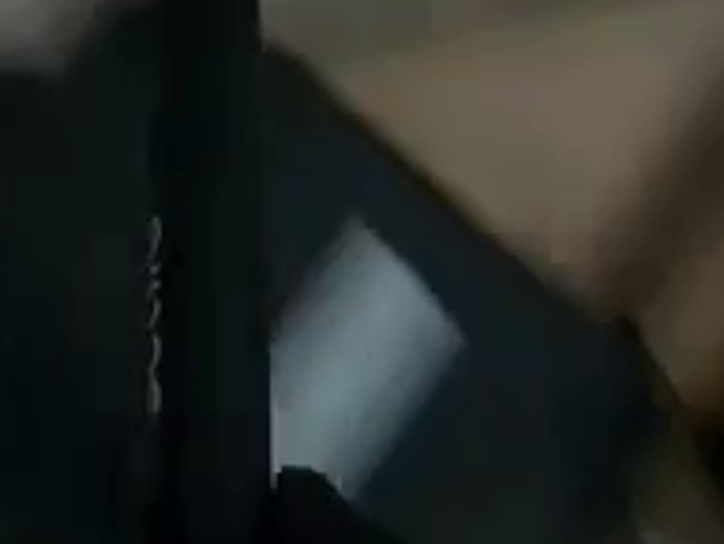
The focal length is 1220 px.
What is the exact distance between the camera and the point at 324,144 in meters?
0.22

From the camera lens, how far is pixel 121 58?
21.0 centimetres

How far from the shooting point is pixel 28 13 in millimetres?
205

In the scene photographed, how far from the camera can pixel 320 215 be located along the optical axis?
8.39 inches

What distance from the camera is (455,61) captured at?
0.788 feet

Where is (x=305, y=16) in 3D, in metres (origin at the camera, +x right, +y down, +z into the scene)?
(-0.011, -0.046, 0.227)

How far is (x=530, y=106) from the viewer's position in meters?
0.25

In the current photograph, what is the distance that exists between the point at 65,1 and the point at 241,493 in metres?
0.14

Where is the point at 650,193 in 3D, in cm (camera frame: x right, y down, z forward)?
(5.5, -1.5, 26.0)

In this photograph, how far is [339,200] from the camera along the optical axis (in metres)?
0.22

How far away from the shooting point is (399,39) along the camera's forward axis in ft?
0.77

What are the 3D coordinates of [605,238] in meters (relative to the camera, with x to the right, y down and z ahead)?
(0.046, -0.006, 0.257)

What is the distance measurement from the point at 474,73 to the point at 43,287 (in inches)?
3.63

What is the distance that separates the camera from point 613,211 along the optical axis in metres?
0.26
